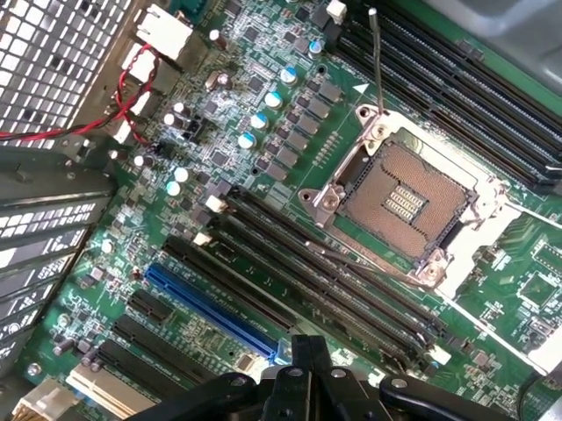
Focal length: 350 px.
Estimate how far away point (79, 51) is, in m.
0.147
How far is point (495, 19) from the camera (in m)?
0.165
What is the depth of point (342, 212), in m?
0.195
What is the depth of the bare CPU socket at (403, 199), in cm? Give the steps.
Physical size ≈ 5.9 cm
Edge pixels: (362, 172), (448, 230)
Size in the image = √((448 − 362)² + (230 − 172)²) = 104 px
Distance from the camera = focal length × physical size ÷ size in the image = 350 × 5.9 ÷ 104 = 19.9 cm
